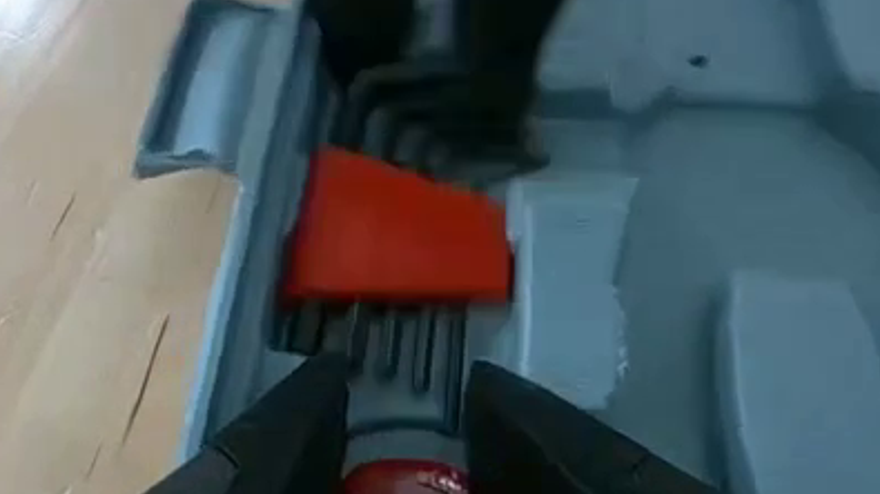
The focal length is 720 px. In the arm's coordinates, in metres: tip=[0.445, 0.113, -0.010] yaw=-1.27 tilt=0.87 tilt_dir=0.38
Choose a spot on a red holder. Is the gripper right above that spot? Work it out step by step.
Red holder: at (395, 236)
Spot straight below the gripper: (400, 392)
Gap right in the picture ≈ 0.000 m
Gap up in the picture ≈ 0.025 m
Picture right, in the arm's axes = (cos(yaw), sin(yaw)) = (cos(-1.27), sin(-1.27)) = (0.296, -0.955)
Picture up, in the arm's axes = (-sin(yaw), cos(yaw)) = (0.955, 0.296)
Move = gap right × picture right + gap up × picture up = 0.000 × (0.296, -0.955) + 0.025 × (0.955, 0.296) = (0.024, 0.007) m
New position = tip + move = (0.445, 0.113) + (0.024, 0.007) = (0.469, 0.120) m
Length of the move = √(0.024² + 0.007²) = 0.025 m
Lined up (within 0.02 m)? 0.025 ≥ 0.02, so no
